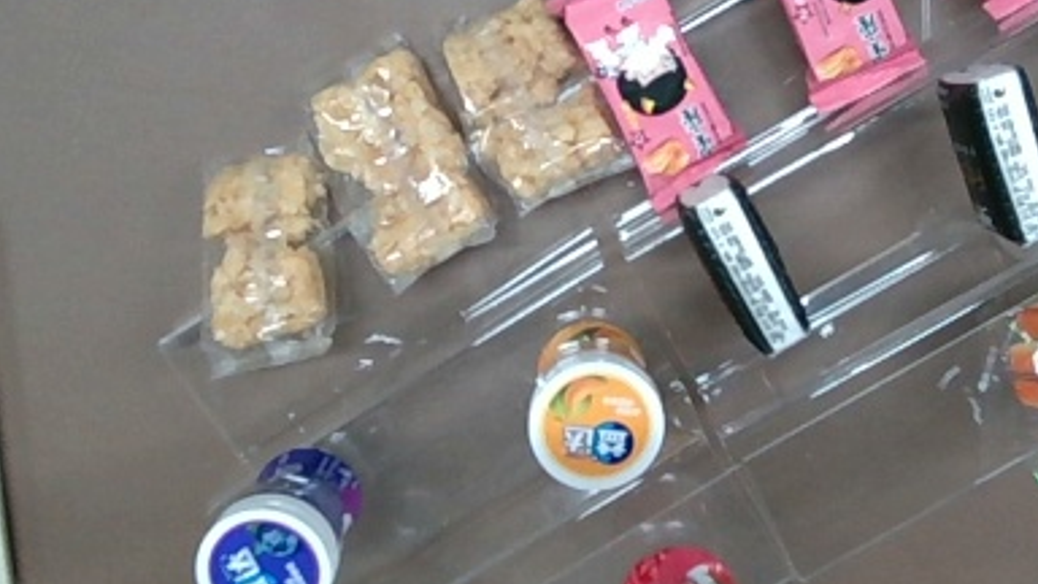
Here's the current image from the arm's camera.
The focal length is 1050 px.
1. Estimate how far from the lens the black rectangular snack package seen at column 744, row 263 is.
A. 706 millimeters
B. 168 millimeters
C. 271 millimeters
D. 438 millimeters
D
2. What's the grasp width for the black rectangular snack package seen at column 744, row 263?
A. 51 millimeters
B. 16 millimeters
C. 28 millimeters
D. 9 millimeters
C
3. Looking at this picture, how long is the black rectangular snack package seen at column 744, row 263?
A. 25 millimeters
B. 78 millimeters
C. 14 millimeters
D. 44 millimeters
B
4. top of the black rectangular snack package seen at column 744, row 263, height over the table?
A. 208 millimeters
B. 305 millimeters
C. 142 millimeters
C
